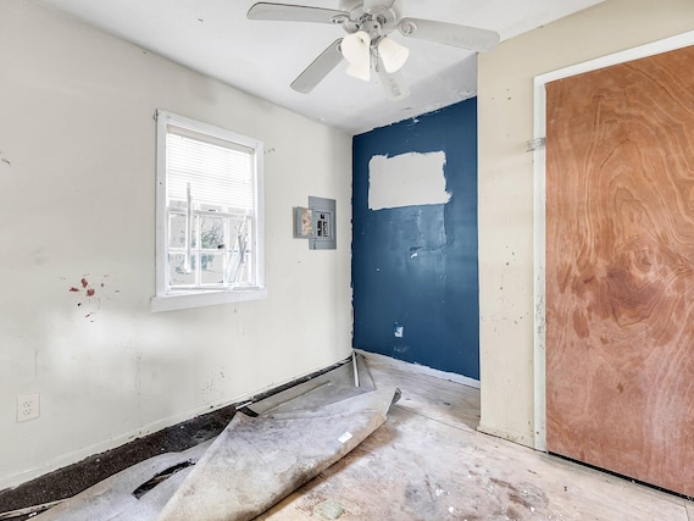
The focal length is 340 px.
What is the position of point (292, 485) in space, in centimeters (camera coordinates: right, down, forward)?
(-26, 105, 159)

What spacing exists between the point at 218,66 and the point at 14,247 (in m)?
1.57

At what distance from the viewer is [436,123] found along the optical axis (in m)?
3.02

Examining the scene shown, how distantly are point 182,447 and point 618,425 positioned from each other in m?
2.36

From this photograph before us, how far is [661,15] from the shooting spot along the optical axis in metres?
1.58

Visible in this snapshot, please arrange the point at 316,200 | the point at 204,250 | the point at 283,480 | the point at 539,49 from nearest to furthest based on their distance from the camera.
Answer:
the point at 283,480 < the point at 539,49 < the point at 204,250 < the point at 316,200

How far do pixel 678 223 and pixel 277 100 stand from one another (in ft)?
8.79

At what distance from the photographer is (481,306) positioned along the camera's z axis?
2158 millimetres

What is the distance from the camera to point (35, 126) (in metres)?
1.70

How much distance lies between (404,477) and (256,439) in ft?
2.76

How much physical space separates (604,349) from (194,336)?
2430 millimetres

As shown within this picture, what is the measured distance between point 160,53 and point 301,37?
3.02 feet

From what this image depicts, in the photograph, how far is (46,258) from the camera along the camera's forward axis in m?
1.74

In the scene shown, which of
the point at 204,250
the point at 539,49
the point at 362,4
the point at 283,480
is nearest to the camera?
the point at 362,4

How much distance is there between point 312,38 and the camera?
198 centimetres

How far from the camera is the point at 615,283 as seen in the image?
5.56ft

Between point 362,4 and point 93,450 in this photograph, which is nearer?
point 362,4

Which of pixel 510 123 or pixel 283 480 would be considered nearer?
pixel 283 480

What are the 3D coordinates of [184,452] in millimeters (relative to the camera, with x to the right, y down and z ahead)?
(-919, 1083, 1922)

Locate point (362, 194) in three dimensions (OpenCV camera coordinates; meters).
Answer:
(0.17, -0.69, 3.58)

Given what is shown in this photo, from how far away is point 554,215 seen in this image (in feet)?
6.10

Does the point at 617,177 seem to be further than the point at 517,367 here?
No

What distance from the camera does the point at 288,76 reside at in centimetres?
239
